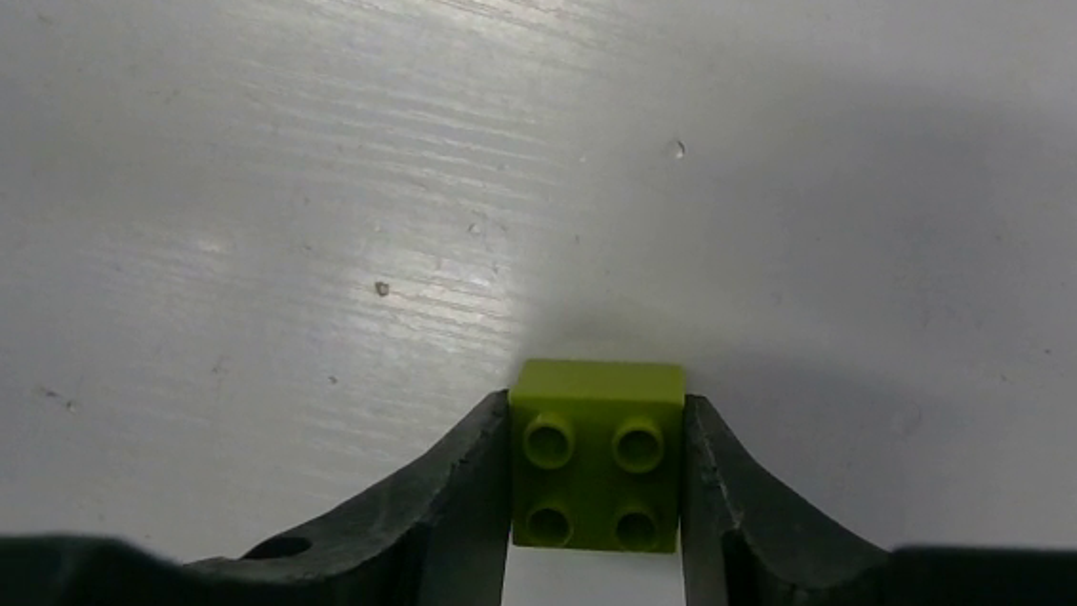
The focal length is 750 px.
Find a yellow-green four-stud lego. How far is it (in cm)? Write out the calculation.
Position in the image: (599, 452)
Endpoints: (590, 549), (598, 362)
Span in pixels = √((598 − 590)² + (549 − 362)²) = 187 px
Real span ≈ 3.4 cm
Distance = focal length × real span ÷ span in pixels = 750 × 3.4 ÷ 187 = 13.6 cm
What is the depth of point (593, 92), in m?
0.13
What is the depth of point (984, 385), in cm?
14.5
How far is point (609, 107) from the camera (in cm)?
13.4
